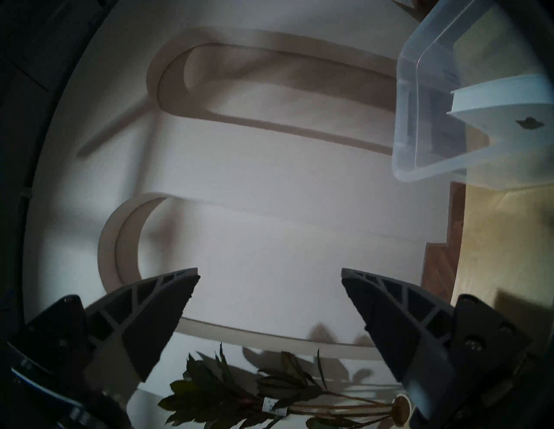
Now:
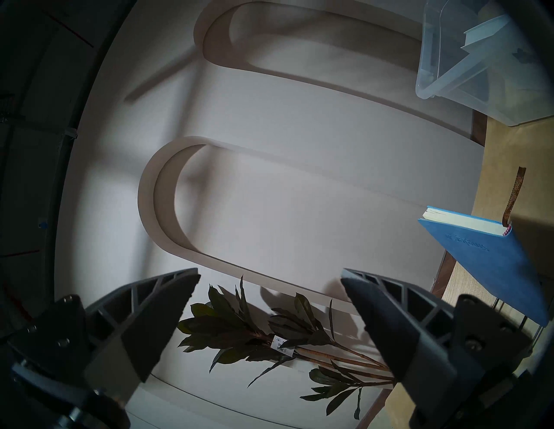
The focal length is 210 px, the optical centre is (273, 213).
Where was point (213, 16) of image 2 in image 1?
[166, 61]
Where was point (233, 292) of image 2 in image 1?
[213, 358]
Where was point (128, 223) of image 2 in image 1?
[90, 291]
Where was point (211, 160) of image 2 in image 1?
[174, 213]
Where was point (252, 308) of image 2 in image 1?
[236, 371]
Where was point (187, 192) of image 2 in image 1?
[151, 250]
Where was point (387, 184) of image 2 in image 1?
[357, 223]
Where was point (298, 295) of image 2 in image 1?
[283, 352]
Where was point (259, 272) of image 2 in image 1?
[239, 328]
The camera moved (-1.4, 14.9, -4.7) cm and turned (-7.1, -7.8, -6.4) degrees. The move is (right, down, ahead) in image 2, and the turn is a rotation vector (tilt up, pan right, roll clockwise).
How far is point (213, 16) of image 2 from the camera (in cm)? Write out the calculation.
Same point in image 1: (166, 61)
Lens distortion: too large to triangulate
Depth ≈ 142.5 cm
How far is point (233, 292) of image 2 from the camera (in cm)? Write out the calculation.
Same point in image 1: (213, 358)
Lens distortion: too large to triangulate
Depth ≈ 131.2 cm
